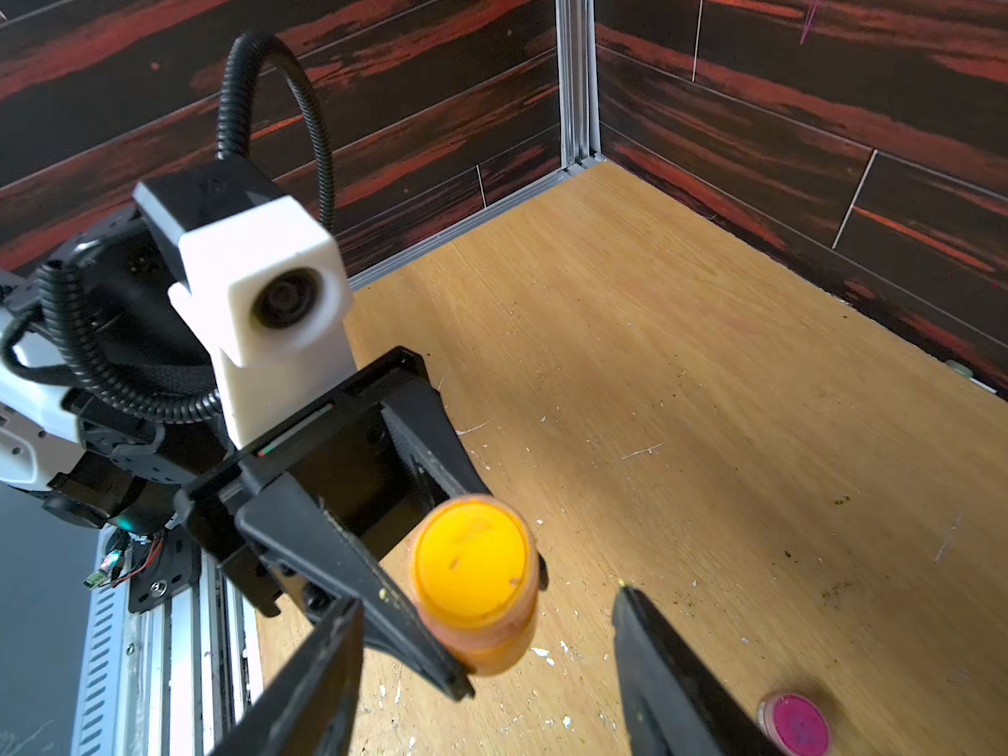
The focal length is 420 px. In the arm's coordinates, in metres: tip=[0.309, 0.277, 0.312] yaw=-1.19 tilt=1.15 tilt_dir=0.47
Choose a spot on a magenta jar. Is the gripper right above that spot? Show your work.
Magenta jar: pixel (796, 723)
Spot straight below the gripper: (487, 623)
Error right in the picture ≈ 0.152 m
Error up in the picture ≈ -0.010 m
Picture right, in the arm's axes = (cos(yaw), sin(yaw)) = (cos(-1.19), sin(-1.19)) = (0.372, -0.928)
Picture up, in the arm's axes = (-sin(yaw), cos(yaw)) = (0.928, 0.372)
Move = error right × picture right + error up × picture up = 0.152 × (0.372, -0.928) + (-0.010) × (0.928, 0.372) = (0.047, -0.145) m
New position = tip + move = (0.309, 0.277) + (0.047, -0.145) = (0.356, 0.132) m
Distance to move = √(0.047² + (-0.145)²) = 0.152 m
Lined up (within 0.02 m)? 0.152 ≥ 0.02, so no
